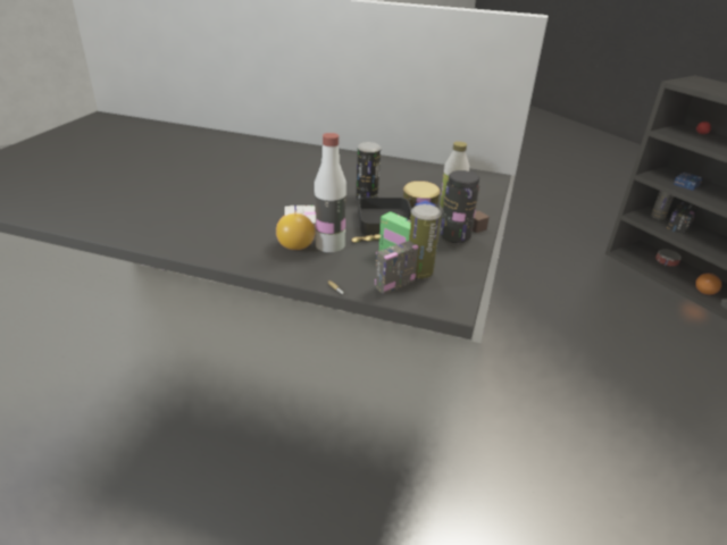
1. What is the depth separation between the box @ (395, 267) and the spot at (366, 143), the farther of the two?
10.8 inches
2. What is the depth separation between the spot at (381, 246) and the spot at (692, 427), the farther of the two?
17.6 inches
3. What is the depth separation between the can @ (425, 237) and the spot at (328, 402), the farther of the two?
23.3 inches
